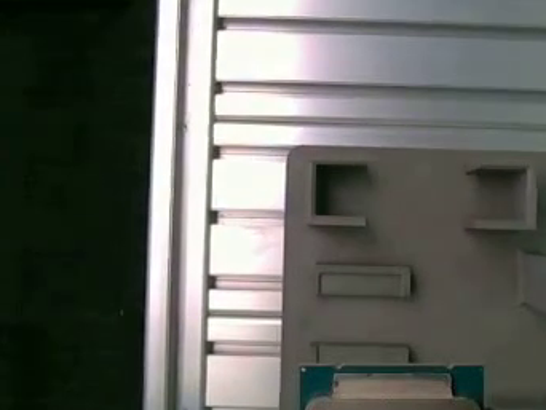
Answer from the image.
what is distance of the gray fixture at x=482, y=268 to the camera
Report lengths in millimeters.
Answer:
371 mm.
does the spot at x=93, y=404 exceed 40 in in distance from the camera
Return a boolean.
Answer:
True
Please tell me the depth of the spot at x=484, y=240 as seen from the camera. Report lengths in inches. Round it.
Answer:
15 in.
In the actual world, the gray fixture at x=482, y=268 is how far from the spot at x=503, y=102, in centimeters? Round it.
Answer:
10 cm.
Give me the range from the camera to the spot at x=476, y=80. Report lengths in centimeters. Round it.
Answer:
38 cm.
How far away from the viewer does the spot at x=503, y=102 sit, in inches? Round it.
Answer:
15 in.
